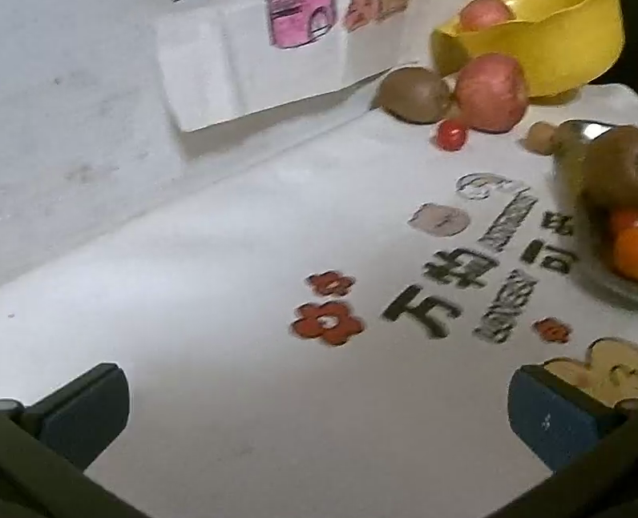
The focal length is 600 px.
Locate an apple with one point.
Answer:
(484, 14)

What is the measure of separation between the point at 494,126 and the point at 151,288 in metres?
0.337

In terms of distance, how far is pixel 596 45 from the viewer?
20.44 inches

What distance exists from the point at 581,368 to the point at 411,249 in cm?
11.8

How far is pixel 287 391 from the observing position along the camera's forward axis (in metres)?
0.228

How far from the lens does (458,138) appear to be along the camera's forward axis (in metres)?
0.449

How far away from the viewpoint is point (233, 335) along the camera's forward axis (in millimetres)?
253

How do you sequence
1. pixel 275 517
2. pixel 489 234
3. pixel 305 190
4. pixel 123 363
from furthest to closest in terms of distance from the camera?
pixel 305 190, pixel 489 234, pixel 123 363, pixel 275 517

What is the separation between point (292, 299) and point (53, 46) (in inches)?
6.56

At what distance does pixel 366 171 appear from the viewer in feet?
1.346

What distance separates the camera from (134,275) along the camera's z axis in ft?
0.923

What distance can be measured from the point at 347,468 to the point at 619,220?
0.804 feet

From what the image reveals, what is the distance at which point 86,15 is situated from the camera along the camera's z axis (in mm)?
257

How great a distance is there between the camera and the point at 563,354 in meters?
0.252

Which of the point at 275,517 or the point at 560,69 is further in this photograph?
the point at 560,69

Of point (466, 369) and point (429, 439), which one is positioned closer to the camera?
point (429, 439)

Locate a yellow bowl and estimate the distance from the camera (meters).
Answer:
(547, 43), 0.513 meters

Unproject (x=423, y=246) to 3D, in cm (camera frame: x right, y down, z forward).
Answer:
(5.8, -0.7, 32.8)

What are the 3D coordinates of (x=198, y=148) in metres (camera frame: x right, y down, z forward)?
(-0.074, -0.067, 0.356)
